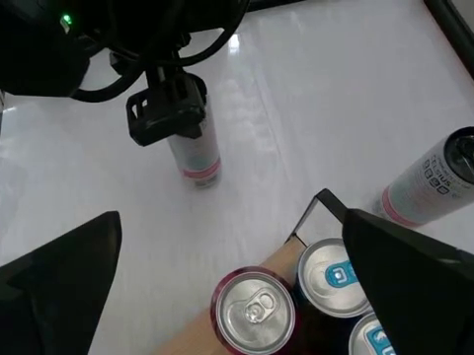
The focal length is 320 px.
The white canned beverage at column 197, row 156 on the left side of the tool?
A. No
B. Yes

B.

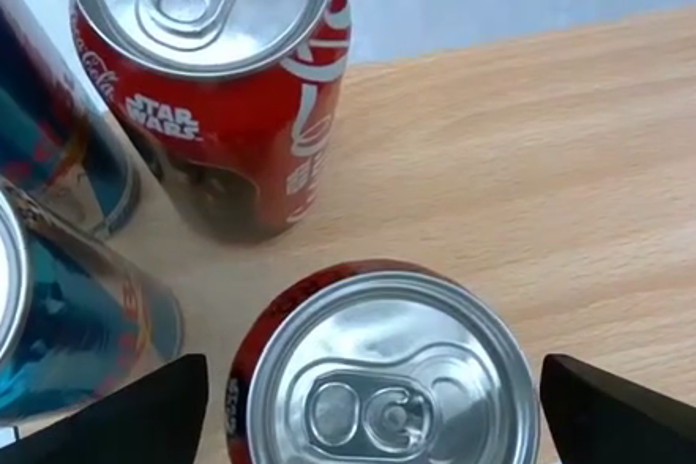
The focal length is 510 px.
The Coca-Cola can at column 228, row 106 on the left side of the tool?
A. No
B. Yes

B.

